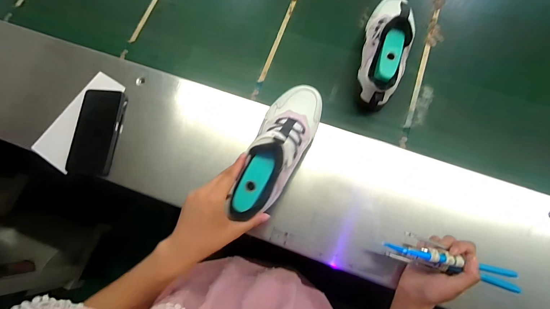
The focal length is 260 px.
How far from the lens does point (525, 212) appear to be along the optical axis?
45.4cm

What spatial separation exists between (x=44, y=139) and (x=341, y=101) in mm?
582

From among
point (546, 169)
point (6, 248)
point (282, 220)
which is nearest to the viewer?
point (282, 220)

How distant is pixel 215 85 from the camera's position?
0.554m

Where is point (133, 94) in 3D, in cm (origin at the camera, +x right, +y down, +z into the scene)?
(-28.4, -12.1, 53.0)

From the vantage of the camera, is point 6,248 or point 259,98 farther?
point 6,248

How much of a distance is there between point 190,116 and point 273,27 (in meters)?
0.274

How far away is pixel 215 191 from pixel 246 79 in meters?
0.303

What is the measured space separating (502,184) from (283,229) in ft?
1.318

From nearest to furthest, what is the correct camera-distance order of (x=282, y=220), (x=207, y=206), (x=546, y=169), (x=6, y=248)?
(x=207, y=206)
(x=282, y=220)
(x=546, y=169)
(x=6, y=248)

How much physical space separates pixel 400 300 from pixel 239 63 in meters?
0.524

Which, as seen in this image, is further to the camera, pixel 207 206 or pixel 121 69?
pixel 121 69

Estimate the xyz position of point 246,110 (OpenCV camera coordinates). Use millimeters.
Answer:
(-56, -87, 517)

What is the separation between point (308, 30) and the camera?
0.584 meters

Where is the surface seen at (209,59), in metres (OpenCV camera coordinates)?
(-0.144, -0.210, 0.582)

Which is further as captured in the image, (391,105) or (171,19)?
(171,19)

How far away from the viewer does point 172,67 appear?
1.905 ft

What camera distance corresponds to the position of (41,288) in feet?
3.255

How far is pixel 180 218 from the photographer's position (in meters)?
0.347

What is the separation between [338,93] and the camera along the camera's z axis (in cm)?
54.5

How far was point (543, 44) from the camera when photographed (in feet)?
1.769

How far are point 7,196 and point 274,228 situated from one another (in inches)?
49.91

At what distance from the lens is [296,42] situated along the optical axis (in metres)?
0.576
